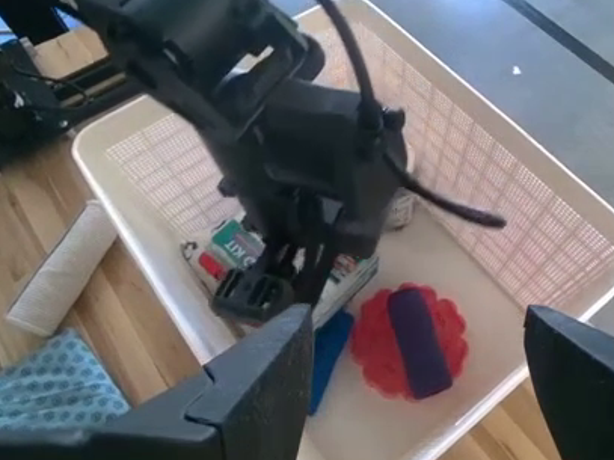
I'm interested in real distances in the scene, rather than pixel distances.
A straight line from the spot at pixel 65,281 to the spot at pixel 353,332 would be 327 millimetres long.
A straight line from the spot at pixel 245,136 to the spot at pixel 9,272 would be 484 millimetres long.
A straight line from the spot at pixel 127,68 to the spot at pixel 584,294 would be 380 millimetres long.
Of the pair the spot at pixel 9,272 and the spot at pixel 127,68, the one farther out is the spot at pixel 9,272.
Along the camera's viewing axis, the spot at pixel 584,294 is 394 millimetres out.
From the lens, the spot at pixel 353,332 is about 524 millimetres away.
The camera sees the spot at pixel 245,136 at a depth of 287 millimetres.
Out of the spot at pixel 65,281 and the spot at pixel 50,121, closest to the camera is the spot at pixel 65,281.
